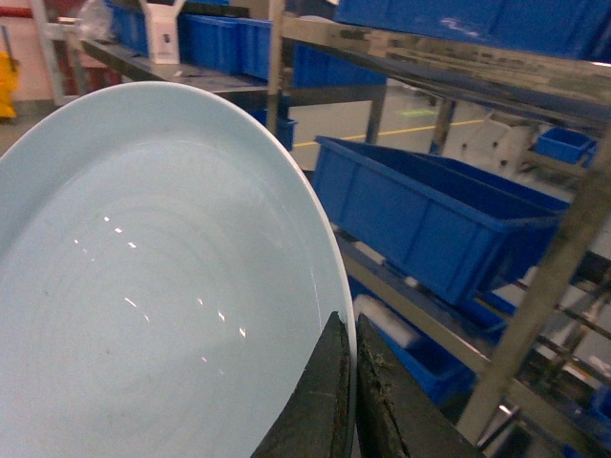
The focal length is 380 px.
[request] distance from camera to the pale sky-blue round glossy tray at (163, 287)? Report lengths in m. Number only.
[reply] 0.136
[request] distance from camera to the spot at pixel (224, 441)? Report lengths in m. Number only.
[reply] 0.114
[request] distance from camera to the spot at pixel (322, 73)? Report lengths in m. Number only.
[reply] 1.263
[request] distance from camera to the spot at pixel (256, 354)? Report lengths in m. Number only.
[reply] 0.119
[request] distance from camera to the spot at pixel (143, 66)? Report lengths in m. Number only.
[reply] 1.356
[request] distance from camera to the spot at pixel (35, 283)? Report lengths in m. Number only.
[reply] 0.147
